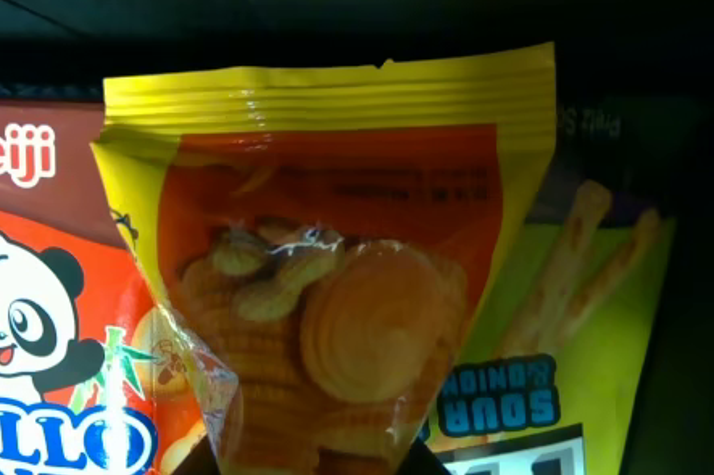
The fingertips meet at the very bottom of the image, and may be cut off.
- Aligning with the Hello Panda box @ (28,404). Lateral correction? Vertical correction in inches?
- Roughly 2.0 inches to the left and 0.4 inches up.
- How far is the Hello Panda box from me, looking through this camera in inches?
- Depth: 3.8 inches.
